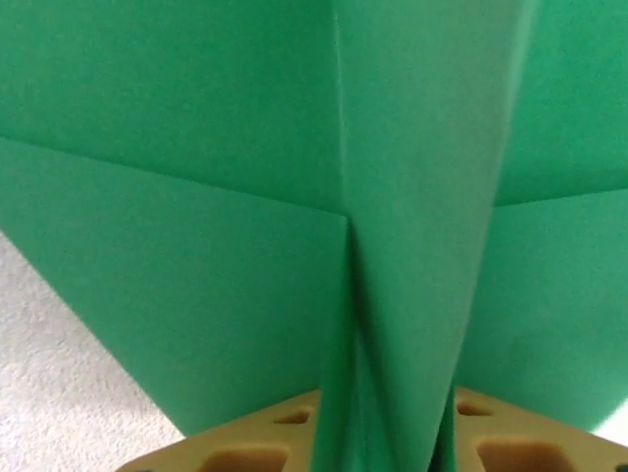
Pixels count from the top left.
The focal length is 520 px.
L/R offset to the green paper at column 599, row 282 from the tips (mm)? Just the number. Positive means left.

-40

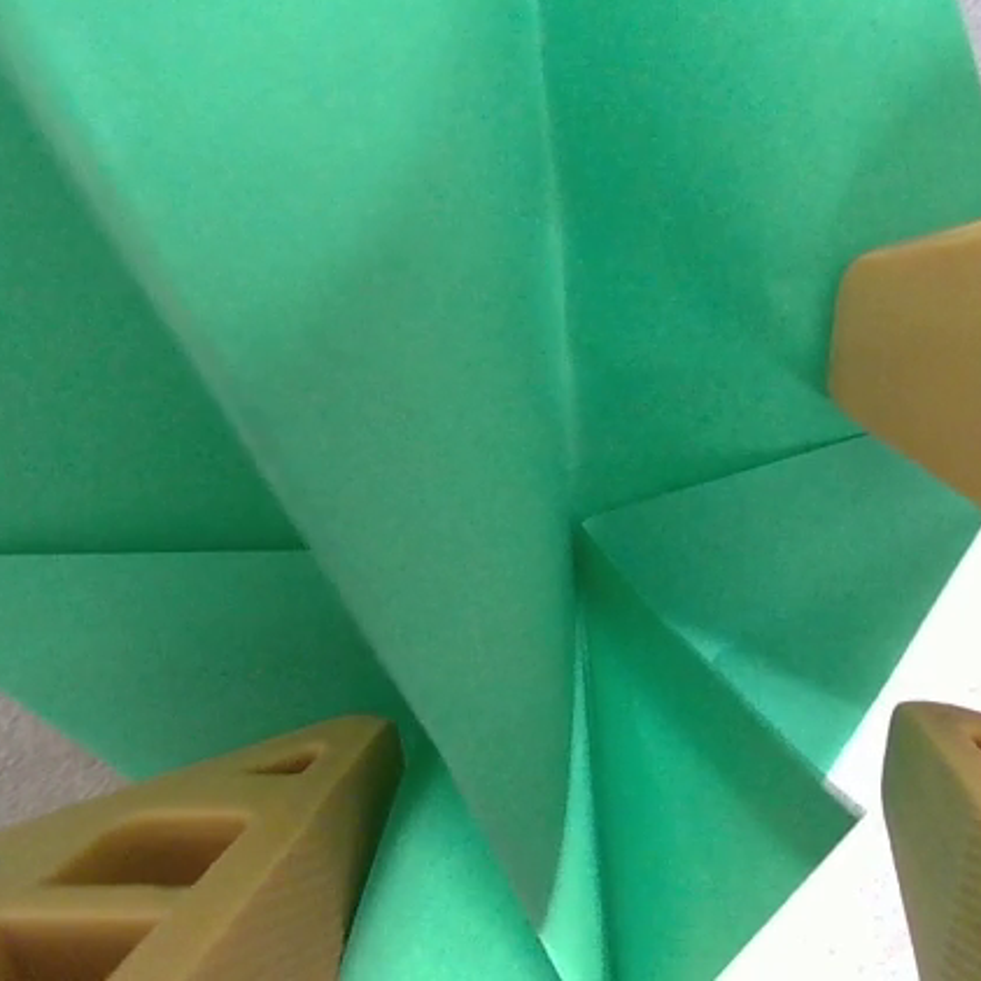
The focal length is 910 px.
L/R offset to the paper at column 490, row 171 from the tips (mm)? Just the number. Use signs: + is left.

+13

